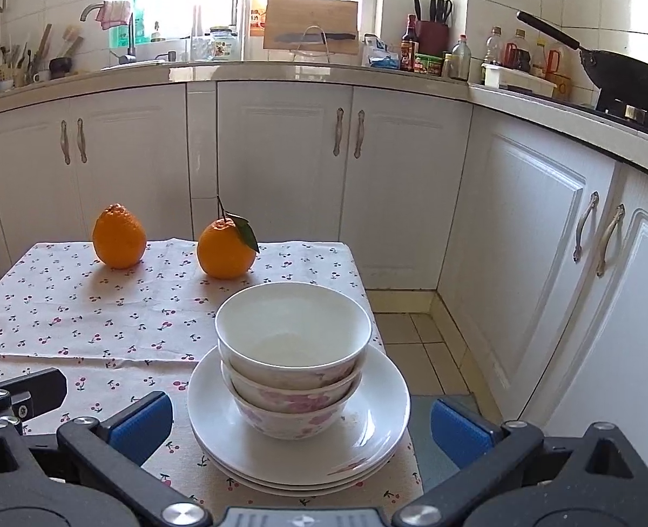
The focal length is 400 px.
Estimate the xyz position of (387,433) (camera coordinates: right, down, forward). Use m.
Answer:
(0.049, 0.128, 0.284)

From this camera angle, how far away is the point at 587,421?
0.613 m

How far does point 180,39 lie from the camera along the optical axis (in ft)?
4.386

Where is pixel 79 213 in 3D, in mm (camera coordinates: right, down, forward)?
(-789, -183, 1135)

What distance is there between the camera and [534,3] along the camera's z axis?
1.148 metres

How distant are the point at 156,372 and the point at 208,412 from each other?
0.102 m

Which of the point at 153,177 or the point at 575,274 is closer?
the point at 575,274

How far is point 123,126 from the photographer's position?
1.034 meters

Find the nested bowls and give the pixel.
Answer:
[292,361]

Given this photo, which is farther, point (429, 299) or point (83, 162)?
point (429, 299)

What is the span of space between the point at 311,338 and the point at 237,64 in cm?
90.9

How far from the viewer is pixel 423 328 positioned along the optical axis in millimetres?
1386

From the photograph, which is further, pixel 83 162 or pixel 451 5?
pixel 451 5

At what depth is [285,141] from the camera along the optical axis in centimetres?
112.5

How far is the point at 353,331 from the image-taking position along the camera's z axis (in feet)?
0.972

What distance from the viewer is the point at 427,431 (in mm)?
975

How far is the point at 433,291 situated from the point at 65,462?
56.36 inches

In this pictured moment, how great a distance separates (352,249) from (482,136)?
1.809 feet
